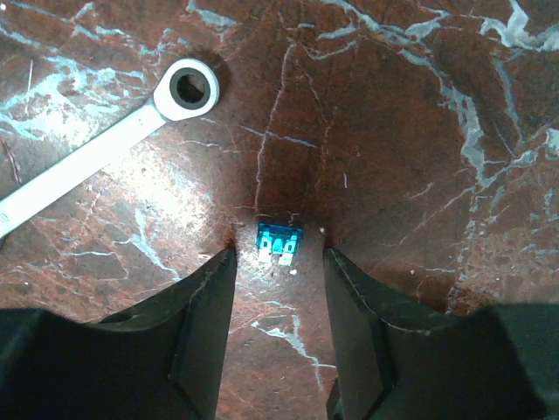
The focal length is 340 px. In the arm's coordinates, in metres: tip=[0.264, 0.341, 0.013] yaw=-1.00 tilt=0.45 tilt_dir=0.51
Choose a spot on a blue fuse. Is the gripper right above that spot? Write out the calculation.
Blue fuse: at (280, 240)
Spot straight below the gripper: (268, 254)
Offset right in the image ≈ 0.005 m
Offset up in the image ≈ 0.008 m
Image right, in the arm's axes = (cos(yaw), sin(yaw)) = (cos(-1.00), sin(-1.00)) = (0.540, -0.841)
Image up, in the arm's axes = (-sin(yaw), cos(yaw)) = (0.841, 0.540)
Move = offset right * image right + offset up * image up = 0.005 * (0.540, -0.841) + 0.008 * (0.841, 0.540) = (0.009, 0.000) m
Target = tip + move = (0.264, 0.341) + (0.009, 0.000) = (0.273, 0.341) m
Length of the move = sqrt(0.009^2 + 0.000^2) = 0.009 m
Lined up (within 0.02 m)? 0.009 < 0.02, so yes
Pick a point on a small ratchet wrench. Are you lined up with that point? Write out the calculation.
Small ratchet wrench: at (177, 101)
Spot straight below the gripper: (268, 254)
Offset right in the image ≈ -0.029 m
Offset up in the image ≈ 0.065 m
Image right, in the arm's axes = (cos(yaw), sin(yaw)) = (cos(-1.00), sin(-1.00)) = (0.540, -0.841)
Image up, in the arm's axes = (-sin(yaw), cos(yaw)) = (0.841, 0.540)
Move = offset right * image right + offset up * image up = -0.029 * (0.540, -0.841) + 0.065 * (0.841, 0.540) = (0.039, 0.059) m
Target = tip + move = (0.264, 0.341) + (0.039, 0.059) = (0.303, 0.400) m
Length of the move = sqrt(0.039^2 + 0.059^2) = 0.071 m
Lined up (within 0.02 m)? 0.071 >= 0.02, so no
